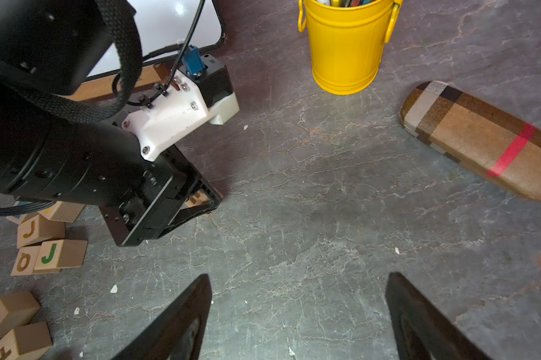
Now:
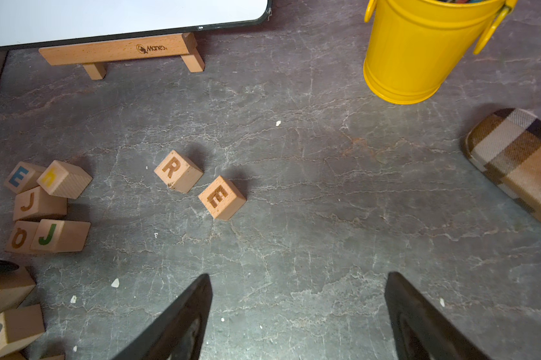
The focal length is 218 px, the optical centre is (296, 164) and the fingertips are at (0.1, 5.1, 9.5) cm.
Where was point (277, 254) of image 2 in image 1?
[254, 237]
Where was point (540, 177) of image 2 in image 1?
[455, 131]
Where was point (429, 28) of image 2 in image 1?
[342, 28]
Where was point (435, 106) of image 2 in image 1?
[374, 91]
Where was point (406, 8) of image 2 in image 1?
[322, 17]
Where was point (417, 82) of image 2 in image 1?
[352, 73]
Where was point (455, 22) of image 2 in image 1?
[358, 20]
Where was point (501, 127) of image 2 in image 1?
[422, 97]
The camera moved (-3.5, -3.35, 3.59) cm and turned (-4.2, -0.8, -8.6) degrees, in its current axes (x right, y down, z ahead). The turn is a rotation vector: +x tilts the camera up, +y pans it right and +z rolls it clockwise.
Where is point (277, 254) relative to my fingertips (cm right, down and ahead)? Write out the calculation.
In image 1: (254, 237)
Lens distortion: small
With the camera's turn undone = (254, 237) rotated by (4.2, 0.8, 8.6) degrees = (249, 213)
Parallax in y = 213 - 254 = -41 px
Pixels from centre = 213 - 164 = 49 px
Depth = (focal length * move down - pixels from centre * move ahead) / parallax = (218 * (-3.35) - 49 * 3.59) / (-41) = (-730.3 - 175.91) / (-41) = -906.21 / (-41) = 22.1 cm
Right of the camera: about -1.9 cm
Down from the camera: about 8.5 cm
From the fingertips = (right, down, depth) - fingertips = (-1.9, 8.5, 22.1) - (0.1, 5.1, 9.5) = (-2.0, 3.4, 12.6) cm
Would the fingertips close on that exact spot? no
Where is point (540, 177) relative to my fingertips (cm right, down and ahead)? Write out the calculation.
In image 1: (455, 131)
Lens distortion: small
With the camera's turn undone = (455, 131) rotated by (4.2, 0.8, 8.6) degrees = (466, 139)
Parallax in x = 466 - 540 = -74 px
Pixels from centre = 466 - 296 = 170 px
Depth = (focal length * move right - pixels from centre * move ahead) / parallax = (218 * (-3.5) - 170 * 3.59) / (-74) = (-763 - 610.3) / (-74) = -1373.3 / (-74) = 18.6 cm
Right of the camera = (x - centre x) * depth / focal length = (540 - 296) * 18.6 / 218 = 20.8 cm
Down from the camera = (y - centre y) * depth / focal length = (177 - 164) * 18.6 / 218 = 1.1 cm
From the fingertips = (right, down, depth) - fingertips = (20.8, 1.1, 18.6) - (0.1, 5.1, 9.5) = (20.7, -4.0, 9.1) cm
Would the fingertips close on that exact spot? no
